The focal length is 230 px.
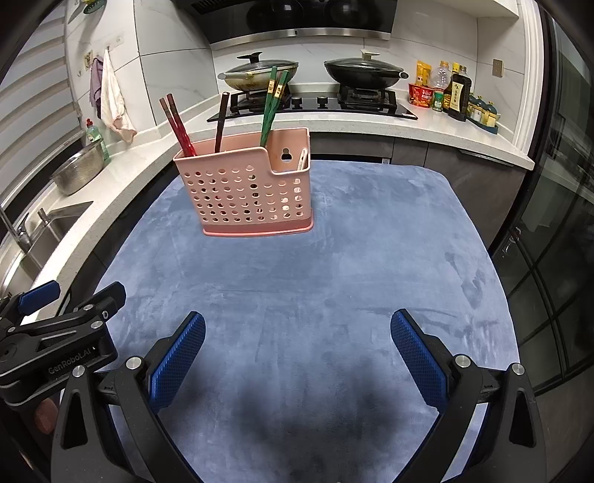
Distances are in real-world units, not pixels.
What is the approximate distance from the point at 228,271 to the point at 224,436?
218mm

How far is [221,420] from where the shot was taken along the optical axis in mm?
182

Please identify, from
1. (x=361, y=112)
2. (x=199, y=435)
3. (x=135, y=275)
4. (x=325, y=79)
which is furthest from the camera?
(x=325, y=79)

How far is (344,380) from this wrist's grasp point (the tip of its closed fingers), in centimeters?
13.3

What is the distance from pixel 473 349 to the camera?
20.1 centimetres

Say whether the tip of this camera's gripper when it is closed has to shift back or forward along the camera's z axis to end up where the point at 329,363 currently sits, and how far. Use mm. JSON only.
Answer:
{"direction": "forward", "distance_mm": 91}

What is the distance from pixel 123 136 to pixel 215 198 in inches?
29.26

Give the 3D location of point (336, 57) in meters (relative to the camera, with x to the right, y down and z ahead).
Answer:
(0.188, -0.944, 0.827)

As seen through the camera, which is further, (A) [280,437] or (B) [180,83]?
(B) [180,83]

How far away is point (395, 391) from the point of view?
0.190 metres

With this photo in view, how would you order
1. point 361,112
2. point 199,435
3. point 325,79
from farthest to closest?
point 325,79, point 361,112, point 199,435

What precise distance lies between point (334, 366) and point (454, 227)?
0.312 m

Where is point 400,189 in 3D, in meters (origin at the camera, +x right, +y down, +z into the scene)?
(0.204, -0.121, 0.417)

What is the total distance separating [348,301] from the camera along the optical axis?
0.882ft

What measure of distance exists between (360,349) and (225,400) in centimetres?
15.6

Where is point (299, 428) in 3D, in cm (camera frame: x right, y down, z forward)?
(0.1, 17.5, 17.6)

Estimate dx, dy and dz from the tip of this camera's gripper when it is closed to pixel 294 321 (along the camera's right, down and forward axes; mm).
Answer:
(-6, 46, 128)

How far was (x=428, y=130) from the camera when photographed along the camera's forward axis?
548 millimetres

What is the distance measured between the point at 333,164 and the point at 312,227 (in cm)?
21.5

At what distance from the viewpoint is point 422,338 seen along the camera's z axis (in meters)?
0.076

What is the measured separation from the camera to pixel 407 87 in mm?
871

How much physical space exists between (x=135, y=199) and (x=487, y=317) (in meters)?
0.743

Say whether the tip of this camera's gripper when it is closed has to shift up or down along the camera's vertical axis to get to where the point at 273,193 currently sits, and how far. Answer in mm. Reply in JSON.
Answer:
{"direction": "up", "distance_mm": 111}

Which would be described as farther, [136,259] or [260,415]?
[136,259]

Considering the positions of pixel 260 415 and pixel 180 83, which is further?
pixel 180 83

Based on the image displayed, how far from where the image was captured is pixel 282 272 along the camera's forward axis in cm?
30.5

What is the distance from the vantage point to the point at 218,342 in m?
0.243
